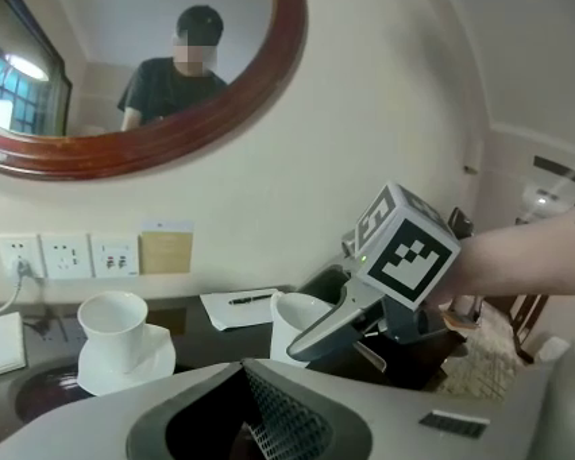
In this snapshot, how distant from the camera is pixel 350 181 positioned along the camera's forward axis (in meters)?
0.626

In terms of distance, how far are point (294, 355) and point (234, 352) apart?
0.173m

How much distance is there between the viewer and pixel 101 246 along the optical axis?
0.876 feet

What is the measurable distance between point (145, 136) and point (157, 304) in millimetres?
320

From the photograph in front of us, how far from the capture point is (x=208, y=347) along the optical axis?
0.928 feet

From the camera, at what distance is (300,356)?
17.5cm

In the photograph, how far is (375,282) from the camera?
15.4 cm

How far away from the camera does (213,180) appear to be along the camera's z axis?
37.9cm

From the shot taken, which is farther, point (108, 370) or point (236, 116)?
point (236, 116)

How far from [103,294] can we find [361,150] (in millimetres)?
713

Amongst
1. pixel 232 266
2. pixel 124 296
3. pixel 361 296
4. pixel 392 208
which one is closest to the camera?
pixel 392 208

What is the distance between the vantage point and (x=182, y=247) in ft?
1.224

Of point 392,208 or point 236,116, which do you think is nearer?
point 392,208

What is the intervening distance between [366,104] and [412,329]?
628 millimetres

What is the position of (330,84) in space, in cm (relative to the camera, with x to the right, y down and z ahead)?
(12.1, -37.1, 48.0)

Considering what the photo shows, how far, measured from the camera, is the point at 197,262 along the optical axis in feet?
1.320

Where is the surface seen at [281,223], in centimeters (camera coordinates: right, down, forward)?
(-1.5, -1.7, 51.2)

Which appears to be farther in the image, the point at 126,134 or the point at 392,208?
the point at 126,134

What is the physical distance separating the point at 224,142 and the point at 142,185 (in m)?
0.175

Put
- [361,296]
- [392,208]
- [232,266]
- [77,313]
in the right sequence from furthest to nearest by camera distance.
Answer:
[232,266] → [77,313] → [361,296] → [392,208]

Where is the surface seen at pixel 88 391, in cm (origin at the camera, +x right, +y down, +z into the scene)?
(-23.4, 19.7, 12.3)

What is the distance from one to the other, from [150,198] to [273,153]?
0.894ft

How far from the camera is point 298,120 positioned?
0.458 metres
